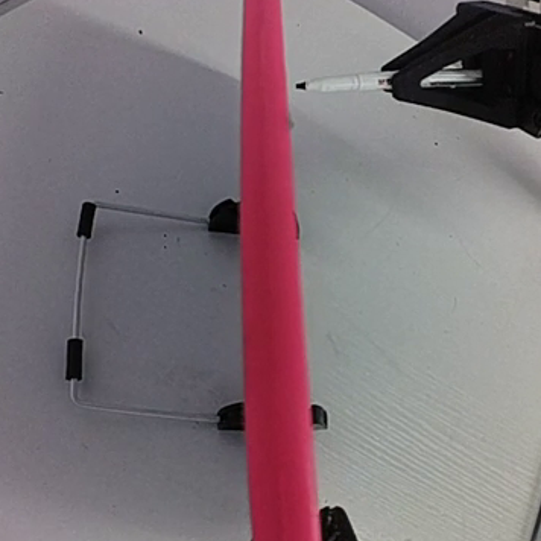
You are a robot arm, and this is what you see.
### If paint floods the photo upward from the bottom, does the white marker at 449,78 stay clear of it longer than the red strip at 286,538?
yes

### Putting the white marker at 449,78 and the red strip at 286,538 in a lunchbox without changing their sideways order in the image, on which side does the white marker at 449,78 end up: left or right?
right

### Which direction, left or right from the camera's perspective, does the red strip at 286,538 travel if someone pushes it directly away from the white marker at 449,78?
left

